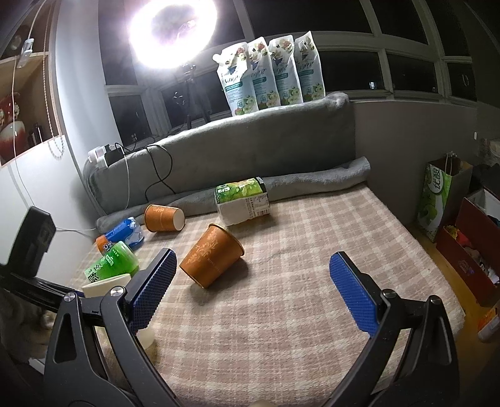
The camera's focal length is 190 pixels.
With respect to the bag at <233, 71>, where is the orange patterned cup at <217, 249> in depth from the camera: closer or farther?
closer
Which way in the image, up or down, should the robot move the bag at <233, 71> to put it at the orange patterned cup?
down
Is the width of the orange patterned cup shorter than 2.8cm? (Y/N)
N
